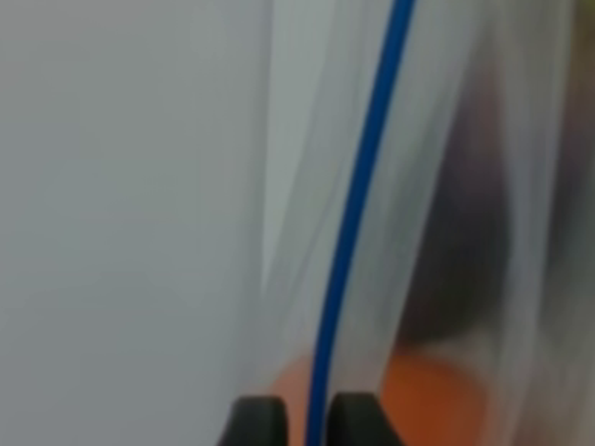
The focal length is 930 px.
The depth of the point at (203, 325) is 40.0 centimetres.
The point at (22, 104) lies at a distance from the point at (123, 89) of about 4.5 centimetres.
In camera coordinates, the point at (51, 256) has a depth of 40.5 centimetres.
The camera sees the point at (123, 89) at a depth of 40.6 centimetres.
